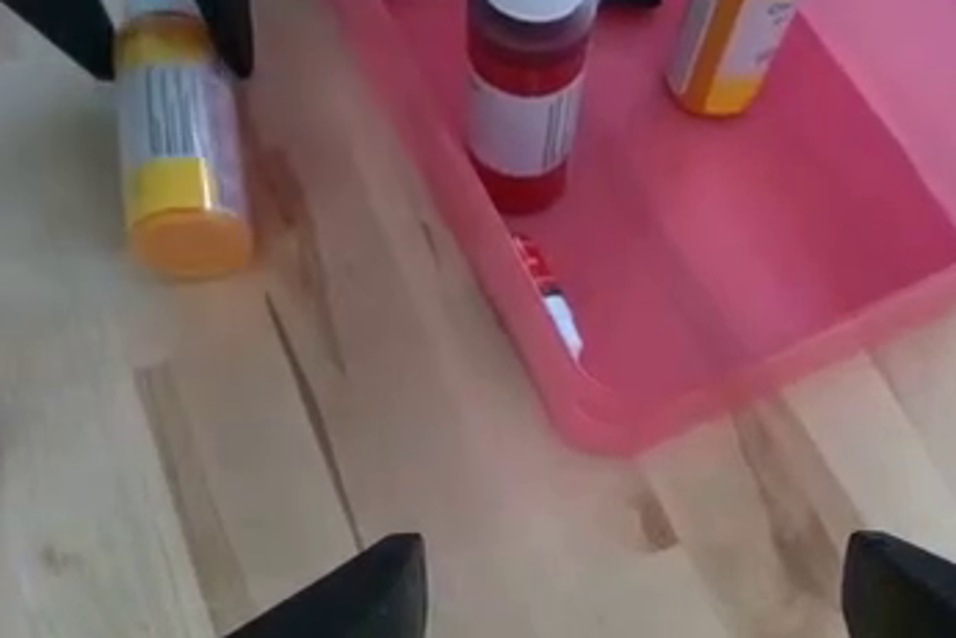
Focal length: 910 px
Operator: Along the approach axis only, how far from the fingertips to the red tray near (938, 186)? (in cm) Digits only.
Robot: 24.1
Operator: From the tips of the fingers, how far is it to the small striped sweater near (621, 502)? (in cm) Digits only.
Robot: No small striped sweater in view.
